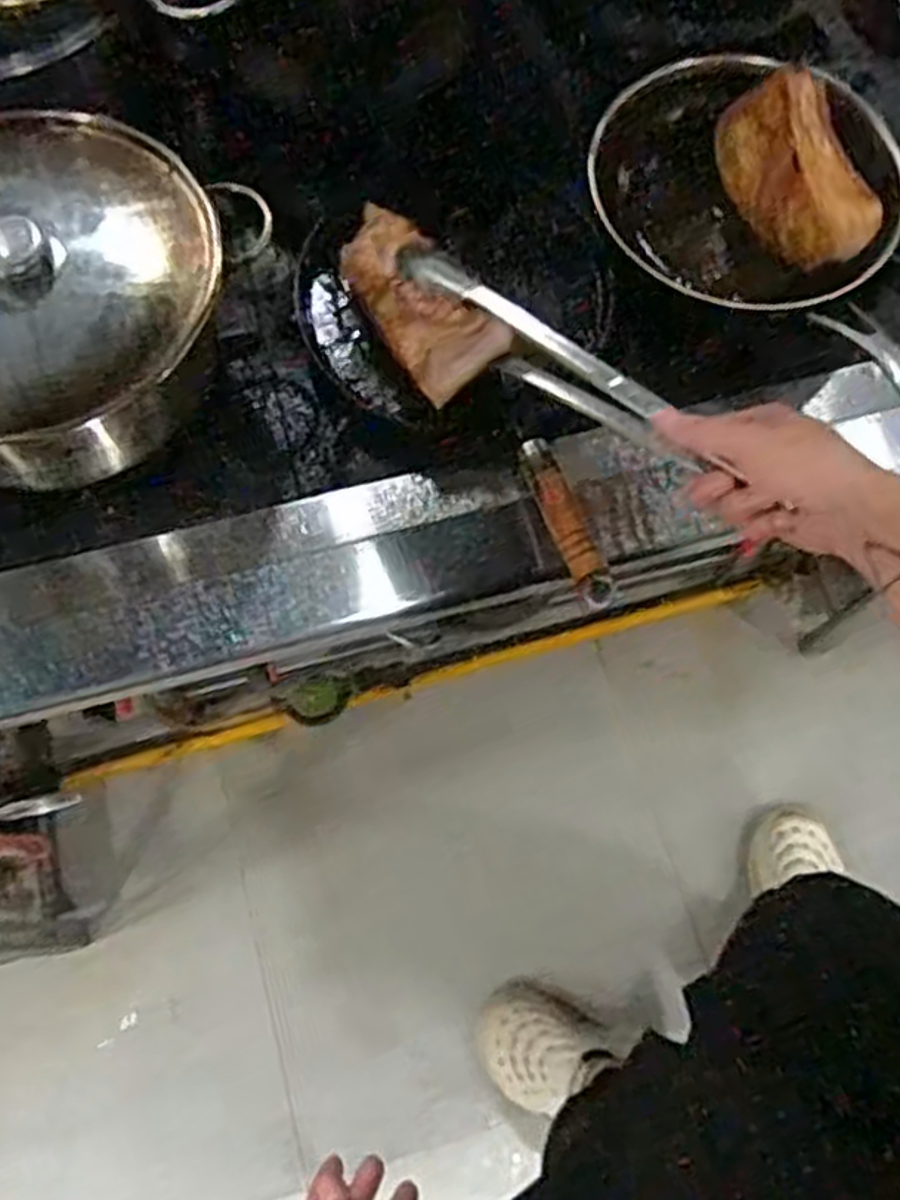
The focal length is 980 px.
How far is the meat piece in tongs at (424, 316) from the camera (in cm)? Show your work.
Edge pixels: (363, 208), (496, 361)
True size ≈ 14.9 cm
Size in pixels = √((496 − 363)² + (361 − 208)²) = 203 px
Depth = focal length × true size / size in pixels = 980 × 14.9 / 203 = 71.9 cm
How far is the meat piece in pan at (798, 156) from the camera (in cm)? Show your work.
Edge pixels: (764, 78), (851, 260)
True size ≈ 15.8 cm
Size in pixels = √((851 − 764)² + (260 − 78)²) = 202 px
Depth = focal length × true size / size in pixels = 980 × 15.8 / 202 = 76.7 cm
